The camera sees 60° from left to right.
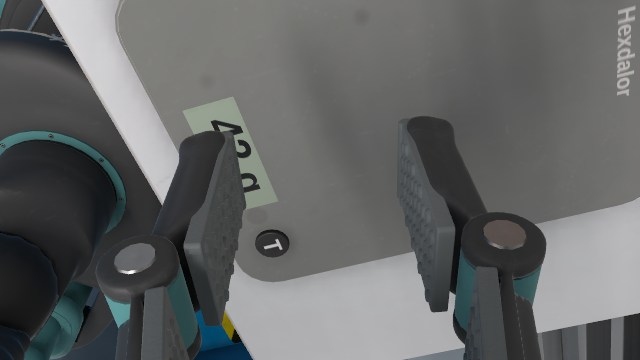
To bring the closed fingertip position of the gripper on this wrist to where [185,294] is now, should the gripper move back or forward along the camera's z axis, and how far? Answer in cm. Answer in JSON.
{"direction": "back", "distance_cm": 2.9}

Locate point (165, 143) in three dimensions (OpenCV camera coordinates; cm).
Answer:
(-7.7, -1.8, 27.3)

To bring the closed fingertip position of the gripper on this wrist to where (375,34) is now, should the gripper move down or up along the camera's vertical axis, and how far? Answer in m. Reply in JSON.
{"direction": "up", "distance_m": 0.063}

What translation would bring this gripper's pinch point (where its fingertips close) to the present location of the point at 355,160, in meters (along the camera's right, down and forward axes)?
(0.017, -0.013, 0.123)

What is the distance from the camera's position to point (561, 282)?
335 mm

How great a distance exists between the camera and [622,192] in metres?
0.273

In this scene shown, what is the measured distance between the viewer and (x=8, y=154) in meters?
0.646

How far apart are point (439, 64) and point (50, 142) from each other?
579mm

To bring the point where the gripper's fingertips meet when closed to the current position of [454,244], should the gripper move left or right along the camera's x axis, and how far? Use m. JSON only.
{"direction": "right", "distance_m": 0.028}

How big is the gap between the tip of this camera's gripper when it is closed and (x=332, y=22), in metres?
0.108

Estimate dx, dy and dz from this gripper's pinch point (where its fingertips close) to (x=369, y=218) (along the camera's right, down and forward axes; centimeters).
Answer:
(2.5, 1.6, 14.4)

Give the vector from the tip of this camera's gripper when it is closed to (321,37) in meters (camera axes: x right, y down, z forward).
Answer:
(0.001, -0.062, 0.088)

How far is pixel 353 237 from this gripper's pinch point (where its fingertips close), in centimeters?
15.4

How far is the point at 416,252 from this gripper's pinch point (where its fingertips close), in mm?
28

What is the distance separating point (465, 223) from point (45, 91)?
2.101 feet

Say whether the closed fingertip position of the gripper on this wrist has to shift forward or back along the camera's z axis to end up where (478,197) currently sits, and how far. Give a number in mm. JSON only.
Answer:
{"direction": "back", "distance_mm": 24}

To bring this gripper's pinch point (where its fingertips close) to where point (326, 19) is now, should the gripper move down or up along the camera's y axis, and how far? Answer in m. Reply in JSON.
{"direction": "up", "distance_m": 0.068}

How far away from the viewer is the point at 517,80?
0.778 feet

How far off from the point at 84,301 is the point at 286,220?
2.240 ft

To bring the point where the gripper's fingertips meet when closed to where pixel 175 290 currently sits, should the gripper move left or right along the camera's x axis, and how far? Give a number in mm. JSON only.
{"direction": "left", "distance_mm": 27}
